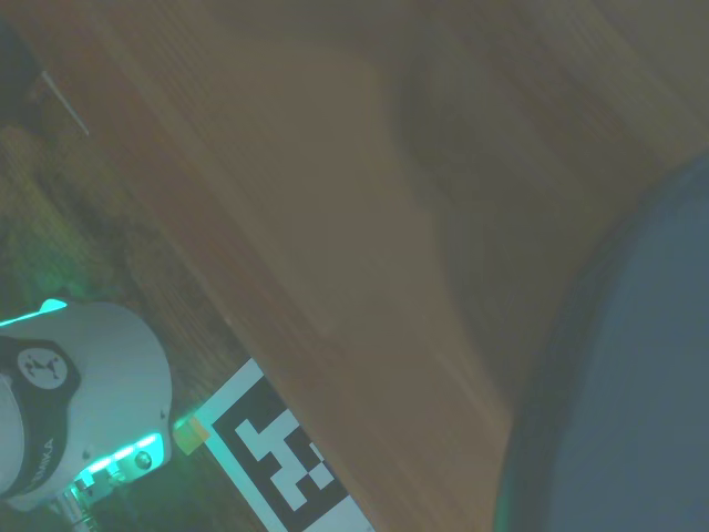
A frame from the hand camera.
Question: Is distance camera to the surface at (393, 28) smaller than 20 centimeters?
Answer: nope

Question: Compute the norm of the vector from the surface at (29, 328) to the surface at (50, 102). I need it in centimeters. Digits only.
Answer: 20.6

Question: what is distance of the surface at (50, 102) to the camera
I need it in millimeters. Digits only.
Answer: 593

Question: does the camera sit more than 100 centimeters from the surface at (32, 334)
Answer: nope

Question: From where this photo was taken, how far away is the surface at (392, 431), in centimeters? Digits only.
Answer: 32.9

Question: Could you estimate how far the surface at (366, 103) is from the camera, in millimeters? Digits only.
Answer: 318

